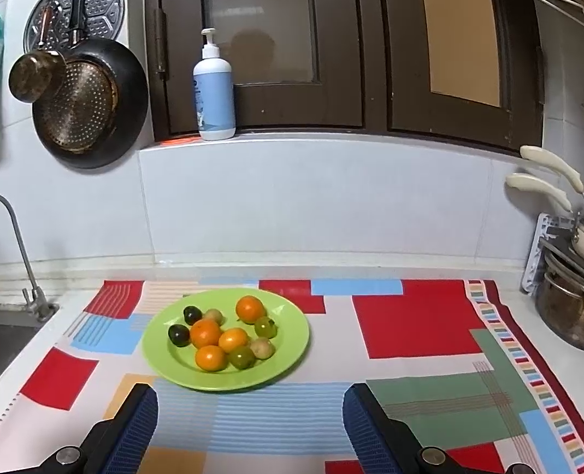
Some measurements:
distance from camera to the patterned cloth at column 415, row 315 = 48.4 cm.
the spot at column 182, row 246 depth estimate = 55.4 cm.
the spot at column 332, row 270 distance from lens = 55.3 cm.
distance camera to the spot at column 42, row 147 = 47.4 cm.
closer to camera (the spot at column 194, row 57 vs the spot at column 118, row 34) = The spot at column 118, row 34.
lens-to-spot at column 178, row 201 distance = 52.5 cm.
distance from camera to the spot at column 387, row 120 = 55.3 cm.
